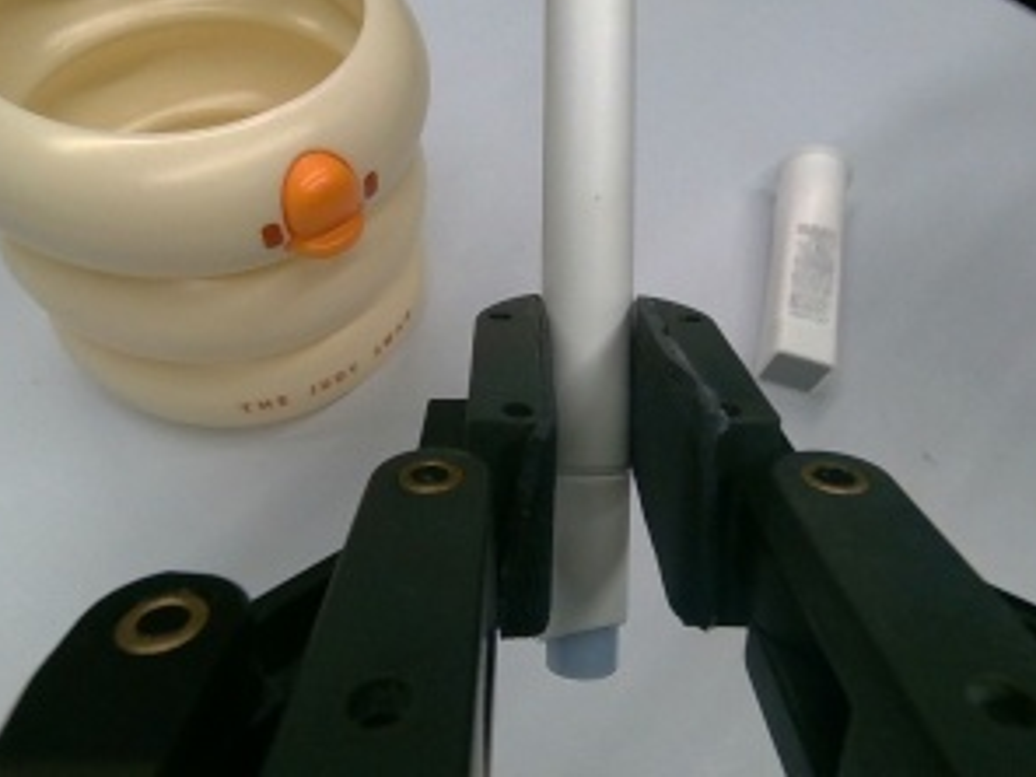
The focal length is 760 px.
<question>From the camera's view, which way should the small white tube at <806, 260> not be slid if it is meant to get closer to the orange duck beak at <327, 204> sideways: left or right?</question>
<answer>Right.</answer>
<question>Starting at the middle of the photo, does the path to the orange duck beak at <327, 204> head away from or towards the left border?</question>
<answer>Towards.</answer>
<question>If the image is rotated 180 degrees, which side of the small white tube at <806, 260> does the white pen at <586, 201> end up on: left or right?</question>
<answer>Right.</answer>
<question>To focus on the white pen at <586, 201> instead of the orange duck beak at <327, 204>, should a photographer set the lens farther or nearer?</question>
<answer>Nearer.</answer>
